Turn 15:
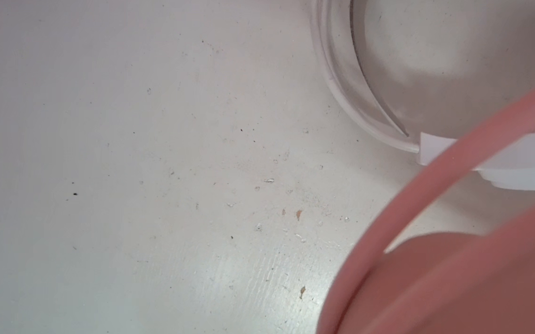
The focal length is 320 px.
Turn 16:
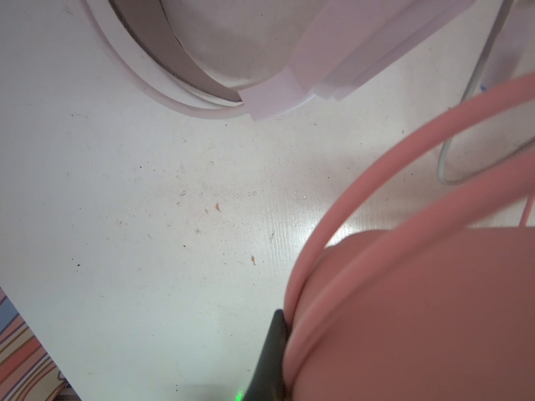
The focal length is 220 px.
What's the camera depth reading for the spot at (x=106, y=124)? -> The camera sees the spot at (x=106, y=124) at a depth of 214 millimeters.
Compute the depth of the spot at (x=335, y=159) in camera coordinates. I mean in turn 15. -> Seen from the camera, the spot at (x=335, y=159) lies at a depth of 248 millimeters.
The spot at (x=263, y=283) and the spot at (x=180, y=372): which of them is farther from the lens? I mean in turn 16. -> Looking at the spot at (x=263, y=283) and the spot at (x=180, y=372), the one further back is the spot at (x=180, y=372).
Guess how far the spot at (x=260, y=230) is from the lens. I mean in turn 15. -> The estimated depth of the spot at (x=260, y=230) from the camera is 267 millimeters.
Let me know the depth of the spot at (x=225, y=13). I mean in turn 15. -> Seen from the camera, the spot at (x=225, y=13) lies at a depth of 254 millimeters.
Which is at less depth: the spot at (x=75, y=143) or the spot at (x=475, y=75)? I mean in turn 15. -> Weighing the spot at (x=75, y=143) against the spot at (x=475, y=75) for camera distance, the nearer is the spot at (x=475, y=75).
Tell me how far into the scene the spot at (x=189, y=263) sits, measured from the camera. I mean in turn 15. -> The z-distance from the camera to the spot at (x=189, y=263) is 283 millimeters.
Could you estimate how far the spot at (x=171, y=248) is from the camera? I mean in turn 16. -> The distance from the camera to the spot at (x=171, y=248) is 252 millimeters.
